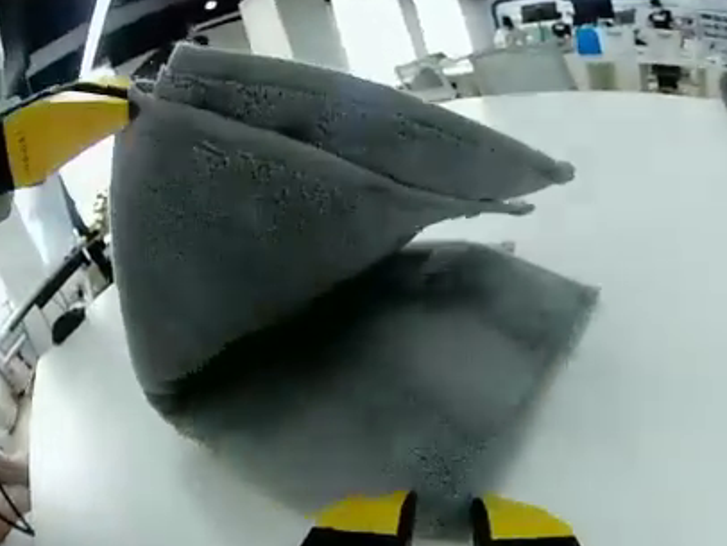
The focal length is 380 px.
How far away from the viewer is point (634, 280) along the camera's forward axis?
0.564ft

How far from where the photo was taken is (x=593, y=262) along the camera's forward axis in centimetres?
19.8

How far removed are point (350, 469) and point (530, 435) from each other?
7.4 centimetres

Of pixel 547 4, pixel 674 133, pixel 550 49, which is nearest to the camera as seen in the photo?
pixel 674 133

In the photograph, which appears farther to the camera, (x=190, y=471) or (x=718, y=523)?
(x=190, y=471)

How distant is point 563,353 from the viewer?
5.96 inches

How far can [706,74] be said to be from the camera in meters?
1.369

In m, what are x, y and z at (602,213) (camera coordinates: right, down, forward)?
(0.174, -0.049, 0.240)

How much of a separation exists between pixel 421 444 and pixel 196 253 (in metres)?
0.111

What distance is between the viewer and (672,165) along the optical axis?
275 millimetres

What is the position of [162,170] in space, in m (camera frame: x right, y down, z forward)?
(-0.065, -0.033, 0.106)

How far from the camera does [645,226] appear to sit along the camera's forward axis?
0.209 meters

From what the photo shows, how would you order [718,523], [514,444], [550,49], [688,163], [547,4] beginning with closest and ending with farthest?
[718,523]
[514,444]
[688,163]
[550,49]
[547,4]

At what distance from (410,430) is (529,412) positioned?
1.93 inches

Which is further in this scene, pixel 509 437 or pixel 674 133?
pixel 674 133

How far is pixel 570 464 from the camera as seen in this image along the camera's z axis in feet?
0.357

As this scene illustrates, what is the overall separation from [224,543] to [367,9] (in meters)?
5.884

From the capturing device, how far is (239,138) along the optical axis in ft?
0.345

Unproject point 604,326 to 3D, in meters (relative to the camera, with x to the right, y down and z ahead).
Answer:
(0.116, 0.024, 0.156)

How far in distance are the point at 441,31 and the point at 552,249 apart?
20.043 feet

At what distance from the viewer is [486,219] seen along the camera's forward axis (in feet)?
0.948

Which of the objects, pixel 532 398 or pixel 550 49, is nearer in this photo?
pixel 532 398

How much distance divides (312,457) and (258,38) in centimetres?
487.0
